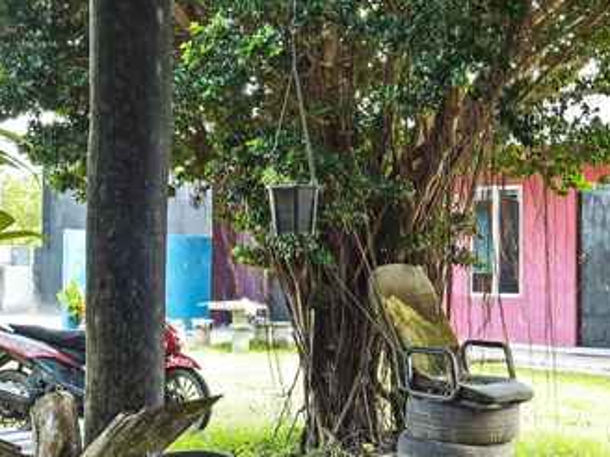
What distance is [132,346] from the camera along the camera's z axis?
4.98 ft

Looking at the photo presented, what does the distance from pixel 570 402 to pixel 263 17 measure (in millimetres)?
3532

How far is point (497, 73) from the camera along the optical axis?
4022mm

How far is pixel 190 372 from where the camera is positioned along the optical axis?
5858mm

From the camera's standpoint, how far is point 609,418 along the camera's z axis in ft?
19.0

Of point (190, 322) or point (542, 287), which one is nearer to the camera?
point (542, 287)

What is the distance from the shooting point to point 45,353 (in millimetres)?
5501

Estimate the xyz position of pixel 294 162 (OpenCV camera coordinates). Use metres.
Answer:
(-0.04, -0.26, 4.09)

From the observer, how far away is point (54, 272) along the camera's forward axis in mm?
12029

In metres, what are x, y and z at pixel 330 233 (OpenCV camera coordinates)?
(0.11, 0.02, 4.57)

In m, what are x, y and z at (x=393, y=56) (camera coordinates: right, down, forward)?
(0.37, -0.72, 4.34)

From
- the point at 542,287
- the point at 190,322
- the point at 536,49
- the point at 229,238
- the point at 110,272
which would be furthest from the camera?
the point at 190,322

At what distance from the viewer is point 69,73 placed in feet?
14.8

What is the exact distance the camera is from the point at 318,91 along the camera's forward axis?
458cm

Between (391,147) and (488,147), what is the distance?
0.45m

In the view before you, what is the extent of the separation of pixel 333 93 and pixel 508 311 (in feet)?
16.4

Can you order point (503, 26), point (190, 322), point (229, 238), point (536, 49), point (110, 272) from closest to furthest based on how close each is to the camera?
point (110, 272), point (503, 26), point (536, 49), point (229, 238), point (190, 322)

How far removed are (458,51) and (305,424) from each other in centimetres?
219

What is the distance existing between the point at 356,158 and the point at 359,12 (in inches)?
30.4

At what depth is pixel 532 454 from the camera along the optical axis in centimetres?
484

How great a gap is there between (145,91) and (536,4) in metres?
3.14

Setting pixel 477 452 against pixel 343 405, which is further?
pixel 343 405
